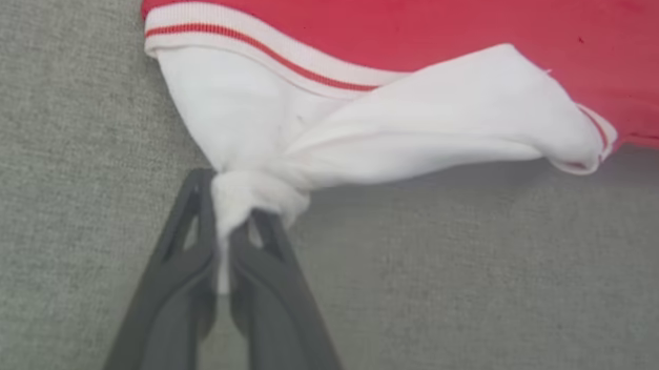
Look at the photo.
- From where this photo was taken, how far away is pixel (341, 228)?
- 0.176 meters
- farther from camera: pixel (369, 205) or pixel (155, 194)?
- pixel (369, 205)
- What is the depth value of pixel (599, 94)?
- 0.247 meters
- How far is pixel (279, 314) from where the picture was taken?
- 0.072 meters
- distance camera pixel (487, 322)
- 0.190 meters
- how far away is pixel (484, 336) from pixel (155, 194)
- 0.121 meters
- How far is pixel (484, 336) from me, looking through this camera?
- 0.188 meters
